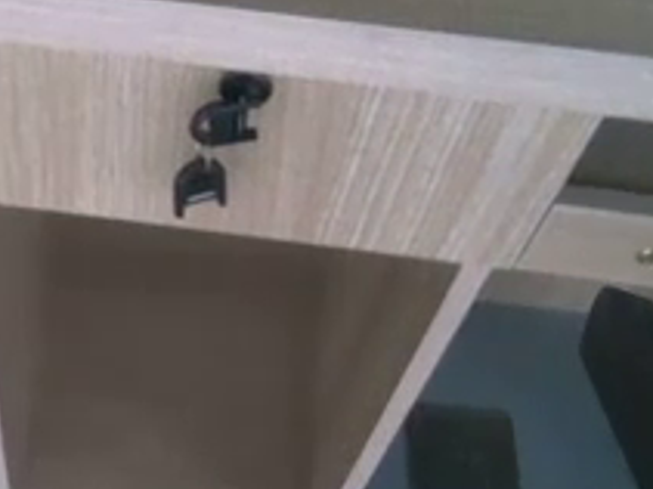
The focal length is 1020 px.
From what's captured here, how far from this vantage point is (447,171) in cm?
48.2

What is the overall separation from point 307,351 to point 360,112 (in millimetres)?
521

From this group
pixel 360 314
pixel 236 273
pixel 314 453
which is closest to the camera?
pixel 360 314

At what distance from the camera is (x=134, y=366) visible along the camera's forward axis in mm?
911

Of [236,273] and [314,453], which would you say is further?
[236,273]

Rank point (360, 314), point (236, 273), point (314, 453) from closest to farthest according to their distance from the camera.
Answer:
point (360, 314) < point (314, 453) < point (236, 273)

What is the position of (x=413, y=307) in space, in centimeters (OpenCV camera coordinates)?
(4.9, 4.1, 65.4)

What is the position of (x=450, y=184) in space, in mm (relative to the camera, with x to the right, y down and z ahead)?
(52, -25, 490)

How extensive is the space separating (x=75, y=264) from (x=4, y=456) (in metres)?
0.26

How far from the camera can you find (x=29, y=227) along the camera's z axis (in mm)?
705

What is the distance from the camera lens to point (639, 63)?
0.42m

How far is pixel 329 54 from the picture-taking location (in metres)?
0.40

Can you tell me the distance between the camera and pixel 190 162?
43.8 centimetres

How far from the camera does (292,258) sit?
3.349ft

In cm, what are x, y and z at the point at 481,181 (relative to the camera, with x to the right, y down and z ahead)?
(6.5, -2.6, 48.9)

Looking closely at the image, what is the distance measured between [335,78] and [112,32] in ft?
0.28

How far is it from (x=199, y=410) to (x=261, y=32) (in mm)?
562

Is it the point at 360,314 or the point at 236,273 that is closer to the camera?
the point at 360,314

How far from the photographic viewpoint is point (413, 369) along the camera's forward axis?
25.54 inches

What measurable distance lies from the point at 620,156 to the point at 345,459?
0.35 metres

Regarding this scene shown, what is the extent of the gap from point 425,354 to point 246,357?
0.34 meters

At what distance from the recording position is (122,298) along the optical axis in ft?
3.12
